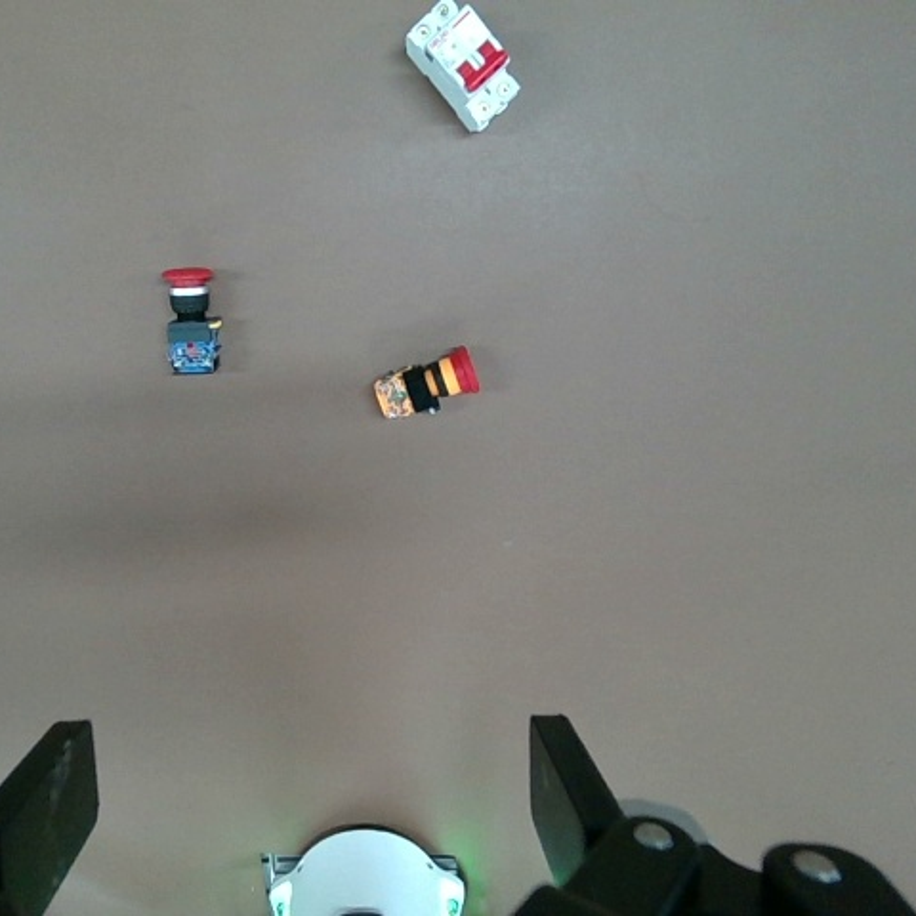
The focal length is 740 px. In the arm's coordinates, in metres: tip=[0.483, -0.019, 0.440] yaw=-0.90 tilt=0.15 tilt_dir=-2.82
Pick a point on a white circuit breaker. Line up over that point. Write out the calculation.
White circuit breaker: at (457, 52)
Going straight down, the gripper lands at: (370, 395)
Offset right in the picture: about 0.060 m
Offset up in the picture: about 0.233 m
Picture right, in the arm's axes = (cos(yaw), sin(yaw)) = (cos(-0.90), sin(-0.90)) = (0.622, -0.783)
Picture up, in the arm's axes = (-sin(yaw), cos(yaw)) = (0.783, 0.622)
Move = offset right * picture right + offset up * picture up = 0.060 * (0.622, -0.783) + 0.233 * (0.783, 0.622) = (0.220, 0.098) m
Goal = tip + move = (0.483, -0.019) + (0.220, 0.098) = (0.703, 0.079) m
Distance to move = sqrt(0.220^2 + 0.098^2) = 0.241 m
Already lined up (within 0.02 m)? 0.241 >= 0.02, so no
